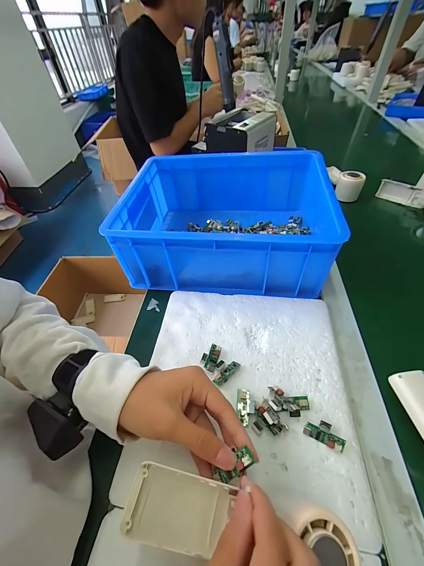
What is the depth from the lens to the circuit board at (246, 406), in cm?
27.8
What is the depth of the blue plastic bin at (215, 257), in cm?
43.8
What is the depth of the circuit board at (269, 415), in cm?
26.7
